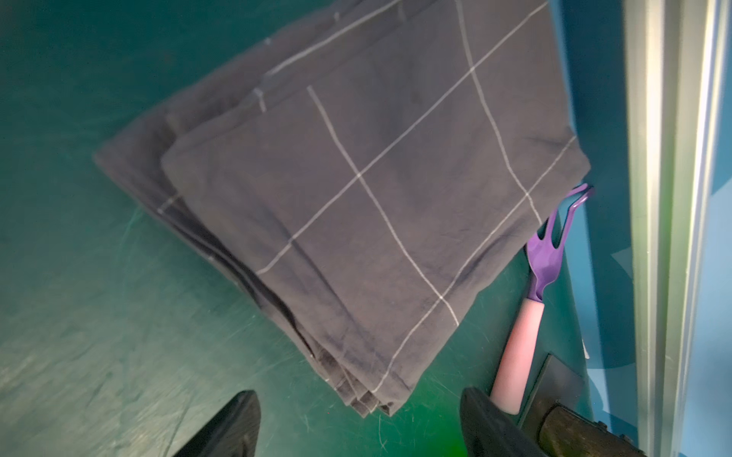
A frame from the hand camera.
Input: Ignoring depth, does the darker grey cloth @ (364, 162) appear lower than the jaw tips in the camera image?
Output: nope
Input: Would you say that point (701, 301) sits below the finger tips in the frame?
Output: nope
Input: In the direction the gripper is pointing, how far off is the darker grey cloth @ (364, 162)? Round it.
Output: 7 cm
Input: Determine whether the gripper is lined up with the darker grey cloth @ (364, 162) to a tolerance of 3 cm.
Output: nope
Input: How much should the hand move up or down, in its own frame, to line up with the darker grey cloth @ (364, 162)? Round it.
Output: 6 cm up
